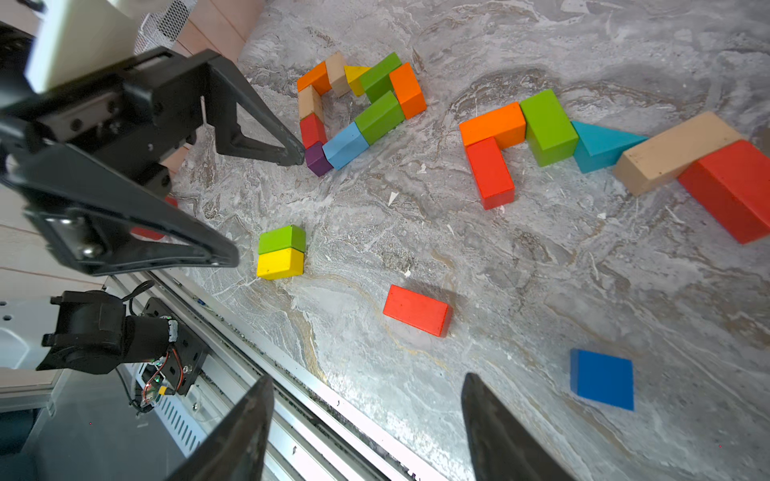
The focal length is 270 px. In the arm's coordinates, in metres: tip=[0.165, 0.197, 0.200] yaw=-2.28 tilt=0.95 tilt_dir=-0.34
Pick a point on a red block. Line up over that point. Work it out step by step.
Red block: pixel (410, 308)
Where the gripper would land: (461, 370)
Error right in the picture ~ -0.036 m
Error up in the picture ~ 0.052 m
Picture right, in the arm's axes = (cos(yaw), sin(yaw)) = (cos(-2.28), sin(-2.28)) = (-0.651, -0.759)
Picture up, in the arm's axes = (-sin(yaw), cos(yaw)) = (0.759, -0.651)
Move = error right * picture right + error up * picture up = -0.036 * (-0.651, -0.759) + 0.052 * (0.759, -0.651) = (0.063, -0.007) m
New position = tip + move = (0.165, 0.197) + (0.063, -0.007) = (0.228, 0.190) m
Distance to move = sqrt(0.063**2 + (-0.007)**2) = 0.063 m
Lined up before moving (within 0.02 m)? 0.063 >= 0.02, so no
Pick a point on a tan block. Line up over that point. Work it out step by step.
Tan block: pixel (653, 162)
Where the gripper would land: (461, 370)
Error right in the picture ~ 0.168 m
Error up in the picture ~ 0.145 m
Picture right, in the arm's axes = (cos(yaw), sin(yaw)) = (cos(-2.28), sin(-2.28)) = (-0.651, -0.759)
Picture up, in the arm's axes = (-sin(yaw), cos(yaw)) = (0.759, -0.651)
Move = error right * picture right + error up * picture up = 0.168 * (-0.651, -0.759) + 0.145 * (0.759, -0.651) = (0.001, -0.222) m
New position = tip + move = (0.165, 0.197) + (0.001, -0.222) = (0.166, -0.025) m
Distance to move = sqrt(0.001**2 + (-0.222)**2) = 0.222 m
Lined up before moving (within 0.02 m)? 0.222 >= 0.02, so no
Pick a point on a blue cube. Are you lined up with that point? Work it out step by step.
Blue cube: pixel (600, 373)
Where the gripper would land: (461, 370)
Error right in the picture ~ 0.099 m
Error up in the picture ~ 0.002 m
Picture right, in the arm's axes = (cos(yaw), sin(yaw)) = (cos(-2.28), sin(-2.28)) = (-0.651, -0.759)
Picture up, in the arm's axes = (-sin(yaw), cos(yaw)) = (0.759, -0.651)
Move = error right * picture right + error up * picture up = 0.099 * (-0.651, -0.759) + 0.002 * (0.759, -0.651) = (-0.063, -0.076) m
New position = tip + move = (0.165, 0.197) + (-0.063, -0.076) = (0.102, 0.121) m
Distance to move = sqrt((-0.063)**2 + (-0.076)**2) = 0.099 m
Lined up (within 0.02 m)? 0.099 >= 0.02, so no
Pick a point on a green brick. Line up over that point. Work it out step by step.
Green brick: pixel (552, 136)
Where the gripper would land: (461, 370)
Error right in the picture ~ 0.110 m
Error up in the picture ~ 0.190 m
Picture right, in the arm's axes = (cos(yaw), sin(yaw)) = (cos(-2.28), sin(-2.28)) = (-0.651, -0.759)
Picture up, in the arm's axes = (-sin(yaw), cos(yaw)) = (0.759, -0.651)
Move = error right * picture right + error up * picture up = 0.110 * (-0.651, -0.759) + 0.190 * (0.759, -0.651) = (0.073, -0.207) m
New position = tip + move = (0.165, 0.197) + (0.073, -0.207) = (0.238, -0.010) m
Distance to move = sqrt(0.073**2 + (-0.207)**2) = 0.219 m
Lined up before moving (within 0.02 m)? 0.219 >= 0.02, so no
